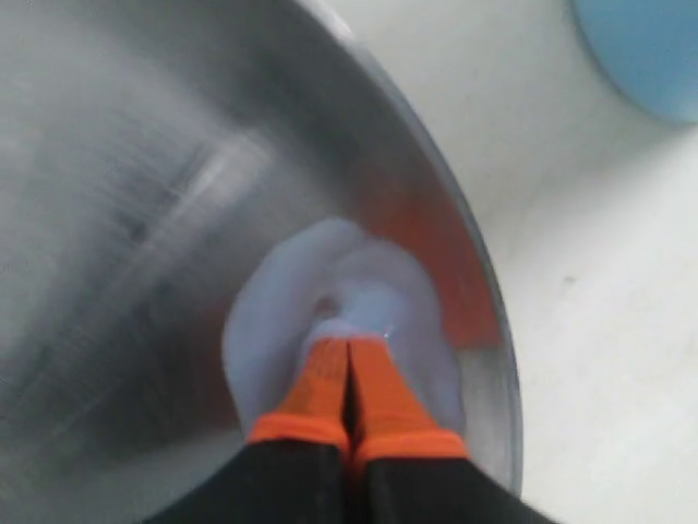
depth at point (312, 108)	110mm
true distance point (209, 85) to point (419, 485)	78mm
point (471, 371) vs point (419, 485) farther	point (471, 371)
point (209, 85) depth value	103mm
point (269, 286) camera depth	115mm
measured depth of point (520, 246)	137mm
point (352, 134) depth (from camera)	114mm
